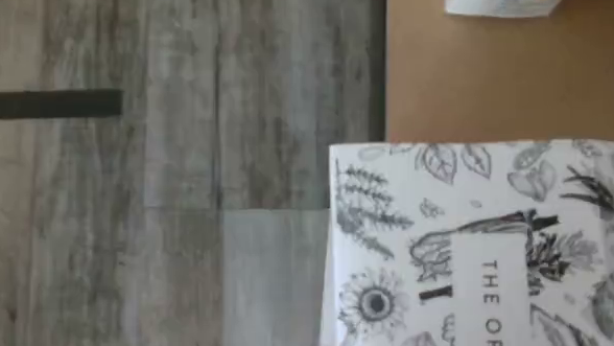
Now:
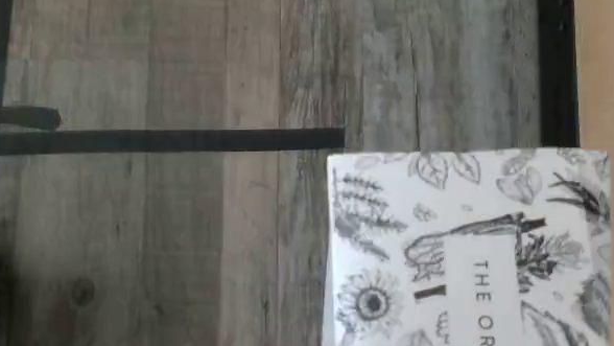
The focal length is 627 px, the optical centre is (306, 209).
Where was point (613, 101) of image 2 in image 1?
[431, 48]
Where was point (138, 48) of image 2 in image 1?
out of view
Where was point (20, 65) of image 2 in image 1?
out of view
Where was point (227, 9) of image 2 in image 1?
out of view
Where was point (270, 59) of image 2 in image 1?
[33, 2]
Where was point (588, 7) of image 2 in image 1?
out of view
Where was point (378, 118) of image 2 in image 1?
[166, 76]
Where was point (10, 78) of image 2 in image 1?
out of view
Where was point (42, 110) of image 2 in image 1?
out of view
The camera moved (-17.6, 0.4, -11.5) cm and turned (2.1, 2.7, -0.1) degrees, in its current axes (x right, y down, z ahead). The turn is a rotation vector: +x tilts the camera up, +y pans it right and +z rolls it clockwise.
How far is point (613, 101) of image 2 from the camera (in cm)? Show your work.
Same point in image 1: (431, 48)
Lens distortion: small
With the camera's turn undone = (431, 48) rotated by (-2.1, -2.7, 0.1) degrees = (400, 74)
Parallax in x = 400 − 613 = -213 px
Pixels from centre = 400 − 306 = 94 px
Depth = (focal length × move right − pixels from centre × move ahead) / parallax = (627 × (-17.6) − 94 × (-11.5)) / (-213) = (-11035.2 − (-1081)) / (-213) = -9954.2 / (-213) = 46.7 cm
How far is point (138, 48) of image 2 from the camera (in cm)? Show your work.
Same point in image 1: out of view, so can't triangulate
Depth by eye ≈ 54.1 cm
